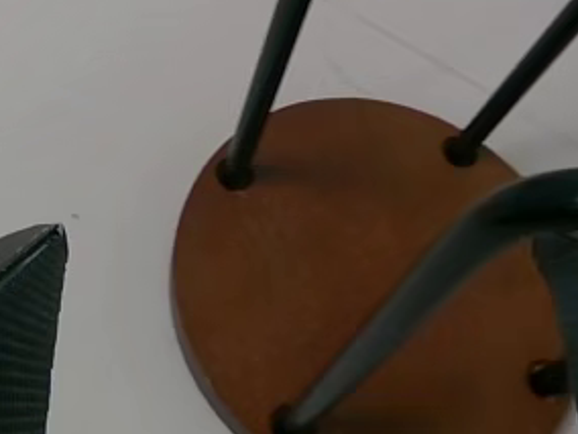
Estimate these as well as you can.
Between pixel column 428, row 261 and pixel column 210, row 298, which is further from where the shot was taken? Answer: pixel column 210, row 298
How far away does pixel column 452, row 180 sit from the point where this was shot, in inches? Leave out the unit. Answer: 9.4
How far apart are pixel column 210, row 231 and pixel column 90, row 188 in real space, point to point, in inches? Leave out the unit. Answer: 1.4
So how far is pixel column 452, row 180 from pixel column 5, row 3, in inches? Leave out the unit. Answer: 5.6
Compute the depth of pixel column 5, row 3 in camera coordinates. Measure in inches. Leave out the unit. Answer: 9.2
Find the distance between pixel column 210, row 231 and the camera. Measure in inches. Leave out the unit. Answer: 8.3
What's the distance from my viewpoint to pixel column 90, row 188, in inches? Leave out the unit. Answer: 8.4
